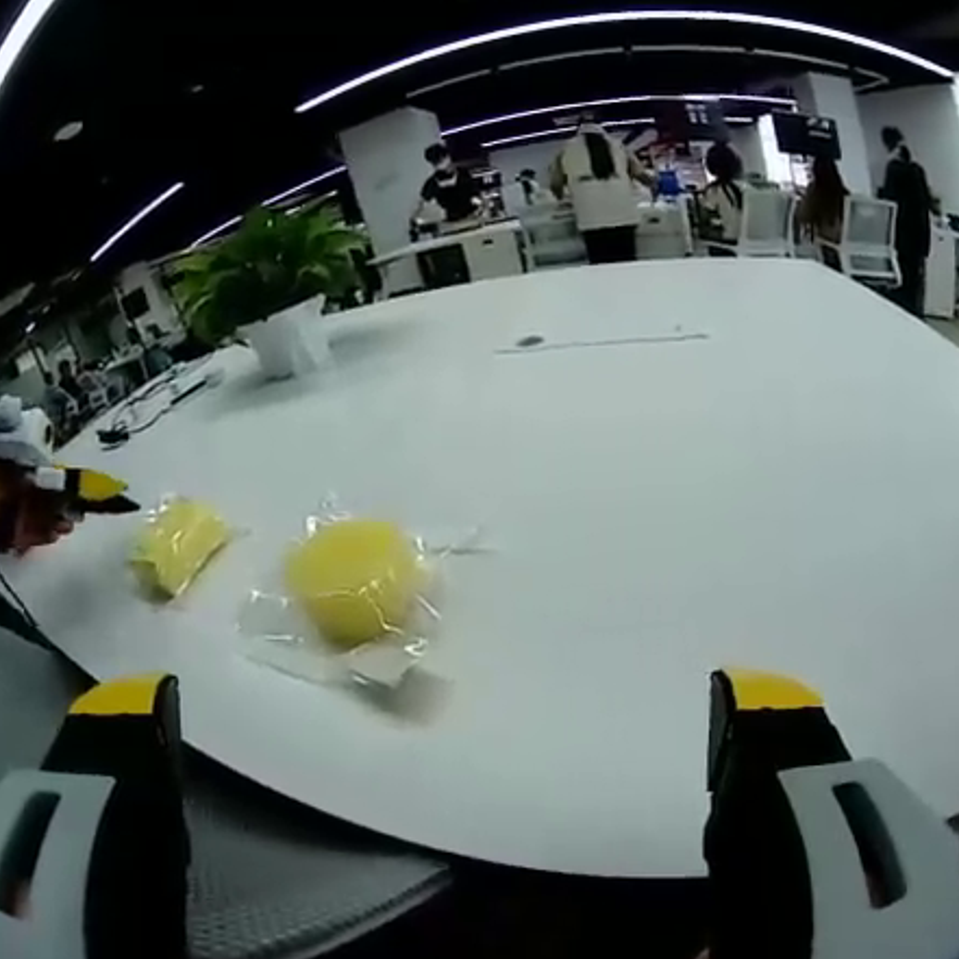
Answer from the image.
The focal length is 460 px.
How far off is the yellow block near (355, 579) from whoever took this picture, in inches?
That's 9.9 inches.
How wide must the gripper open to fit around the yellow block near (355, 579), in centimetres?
Looks like 7.7 centimetres.
